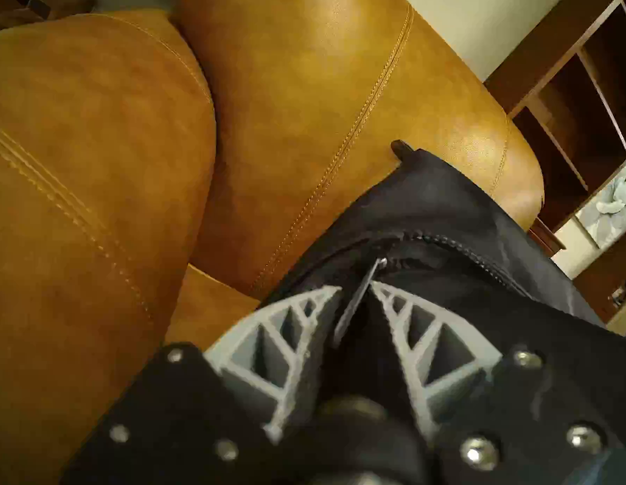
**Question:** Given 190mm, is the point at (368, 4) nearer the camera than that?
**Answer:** no

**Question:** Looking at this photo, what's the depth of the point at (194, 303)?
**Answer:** 360mm

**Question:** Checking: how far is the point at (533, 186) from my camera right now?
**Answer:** 634mm

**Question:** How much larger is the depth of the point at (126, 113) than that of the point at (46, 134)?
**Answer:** 71mm

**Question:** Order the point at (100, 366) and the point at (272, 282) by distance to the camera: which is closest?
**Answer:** the point at (100, 366)

